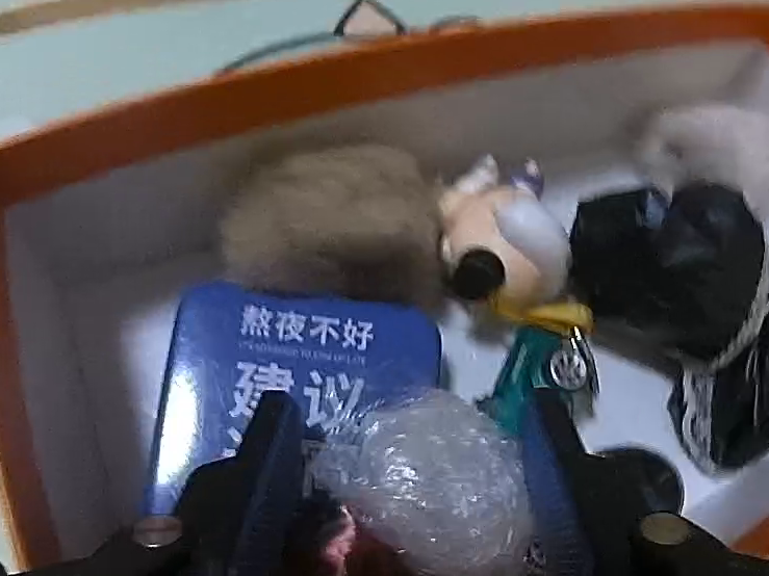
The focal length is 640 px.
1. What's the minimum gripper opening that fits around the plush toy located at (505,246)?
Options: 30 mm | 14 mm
30 mm
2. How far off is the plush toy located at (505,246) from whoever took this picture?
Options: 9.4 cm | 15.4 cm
15.4 cm
